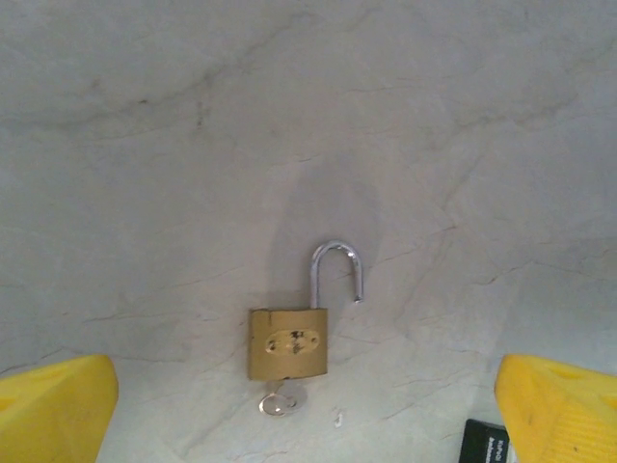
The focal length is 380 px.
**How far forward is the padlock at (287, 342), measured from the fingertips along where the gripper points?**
9.8 cm

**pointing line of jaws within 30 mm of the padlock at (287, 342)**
no

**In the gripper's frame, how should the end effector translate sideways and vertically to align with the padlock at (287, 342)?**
left by 0.9 cm, then down by 7.8 cm

